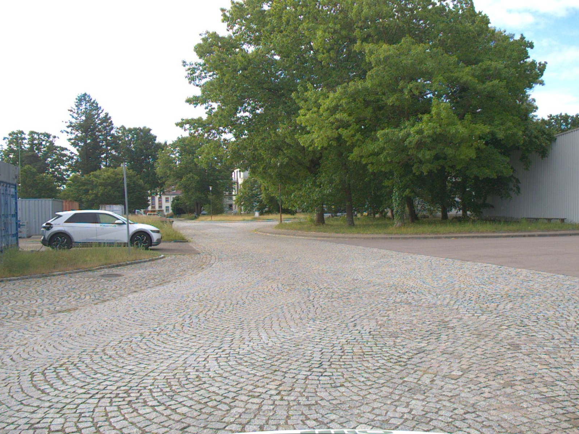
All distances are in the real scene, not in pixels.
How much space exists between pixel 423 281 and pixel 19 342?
704 centimetres

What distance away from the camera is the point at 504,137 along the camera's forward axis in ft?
95.7

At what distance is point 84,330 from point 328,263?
9.32m

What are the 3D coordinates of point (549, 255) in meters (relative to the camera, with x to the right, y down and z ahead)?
(7.19, 1.01, 15.87)

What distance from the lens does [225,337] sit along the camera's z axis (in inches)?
275

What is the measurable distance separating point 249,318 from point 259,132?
29.1 meters

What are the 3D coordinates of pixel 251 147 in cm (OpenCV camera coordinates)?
(-275, -475, 4225)

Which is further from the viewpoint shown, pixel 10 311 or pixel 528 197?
pixel 528 197

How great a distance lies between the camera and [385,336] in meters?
6.78

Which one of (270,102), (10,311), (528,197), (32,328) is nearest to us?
(32,328)

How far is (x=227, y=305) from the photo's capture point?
9.35 m

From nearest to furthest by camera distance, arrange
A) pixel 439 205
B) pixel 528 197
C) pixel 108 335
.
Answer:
pixel 108 335, pixel 528 197, pixel 439 205

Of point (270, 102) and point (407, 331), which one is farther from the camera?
point (270, 102)

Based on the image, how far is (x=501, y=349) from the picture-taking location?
239 inches

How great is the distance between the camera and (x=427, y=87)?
86.2 feet

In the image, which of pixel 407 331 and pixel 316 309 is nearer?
pixel 407 331

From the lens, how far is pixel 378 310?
8.56 metres

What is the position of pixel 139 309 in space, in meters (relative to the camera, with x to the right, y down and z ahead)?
(-2.44, 1.43, 9.69)

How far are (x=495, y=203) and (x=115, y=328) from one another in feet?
120

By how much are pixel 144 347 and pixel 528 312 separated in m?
5.05

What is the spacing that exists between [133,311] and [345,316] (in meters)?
3.48

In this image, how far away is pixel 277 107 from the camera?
35631 millimetres

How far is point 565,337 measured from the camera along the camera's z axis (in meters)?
6.49
